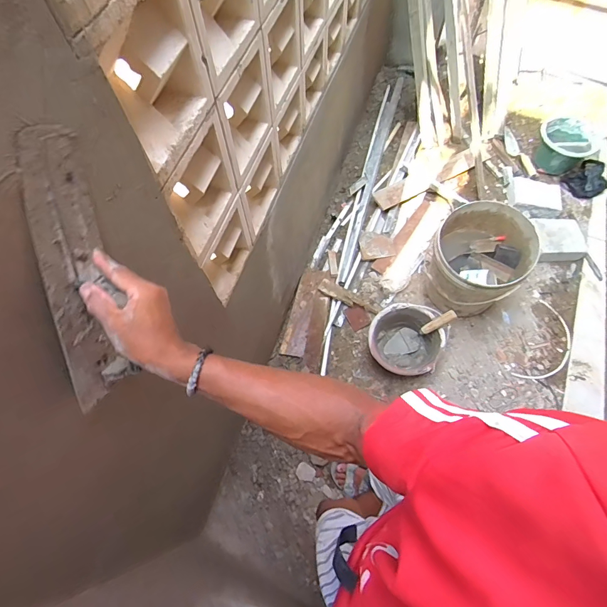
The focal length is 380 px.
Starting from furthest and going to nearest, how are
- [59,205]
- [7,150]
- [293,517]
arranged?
[293,517]
[59,205]
[7,150]

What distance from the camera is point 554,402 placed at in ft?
4.241

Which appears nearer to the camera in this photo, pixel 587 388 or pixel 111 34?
pixel 111 34

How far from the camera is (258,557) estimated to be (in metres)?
1.145

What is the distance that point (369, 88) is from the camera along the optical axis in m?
1.856

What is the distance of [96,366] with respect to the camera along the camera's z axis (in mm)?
448

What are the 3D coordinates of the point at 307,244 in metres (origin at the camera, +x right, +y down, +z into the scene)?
(0.016, -0.234, 1.515)

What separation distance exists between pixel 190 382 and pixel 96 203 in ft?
0.712

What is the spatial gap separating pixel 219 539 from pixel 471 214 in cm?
130.0

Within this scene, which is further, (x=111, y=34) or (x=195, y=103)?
(x=195, y=103)

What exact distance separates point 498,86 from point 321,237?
3.135ft

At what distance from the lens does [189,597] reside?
30.18 inches

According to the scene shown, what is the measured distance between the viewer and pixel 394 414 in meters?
0.357

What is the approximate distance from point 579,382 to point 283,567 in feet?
3.714

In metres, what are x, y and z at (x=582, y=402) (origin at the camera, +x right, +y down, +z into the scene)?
(0.923, 0.329, 1.271)

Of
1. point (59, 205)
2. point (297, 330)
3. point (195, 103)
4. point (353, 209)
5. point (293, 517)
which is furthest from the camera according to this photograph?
point (353, 209)

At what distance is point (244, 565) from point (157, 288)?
3.453 ft

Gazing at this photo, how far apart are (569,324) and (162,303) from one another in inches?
58.62

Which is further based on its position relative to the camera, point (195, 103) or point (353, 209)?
point (353, 209)

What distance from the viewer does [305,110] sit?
1033mm

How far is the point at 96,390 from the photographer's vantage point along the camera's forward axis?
448 millimetres

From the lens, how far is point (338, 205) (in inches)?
65.63

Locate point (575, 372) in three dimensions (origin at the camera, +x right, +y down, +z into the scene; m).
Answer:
(0.940, 0.240, 1.329)
